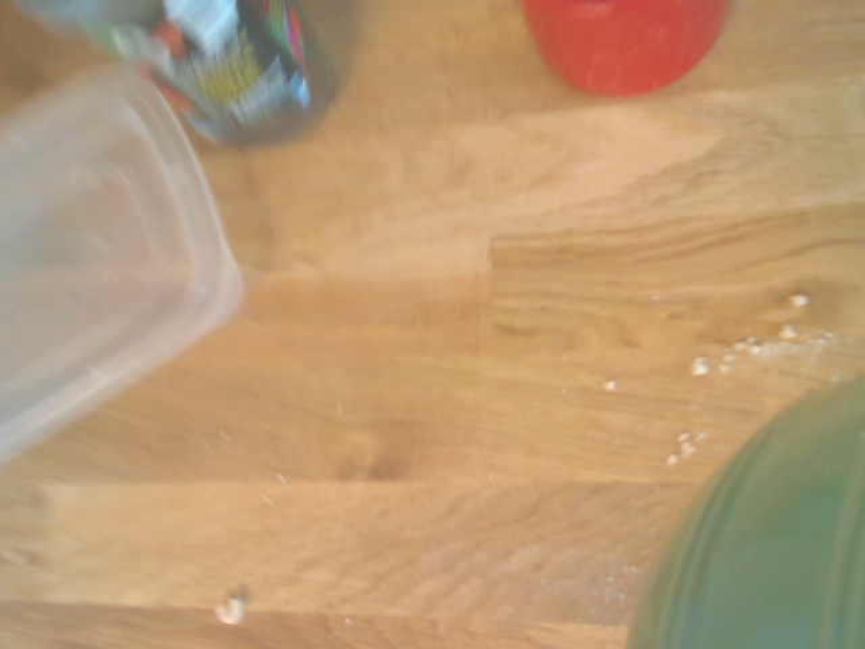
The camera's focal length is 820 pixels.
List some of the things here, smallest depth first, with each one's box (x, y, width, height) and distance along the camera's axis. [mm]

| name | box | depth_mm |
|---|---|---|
| red cup | [523, 0, 205, 96] | 308 |
| white crumb | [691, 357, 19, 19] | 309 |
| white crumb | [215, 592, 32, 33] | 335 |
| clear plastic container | [0, 66, 243, 394] | 390 |

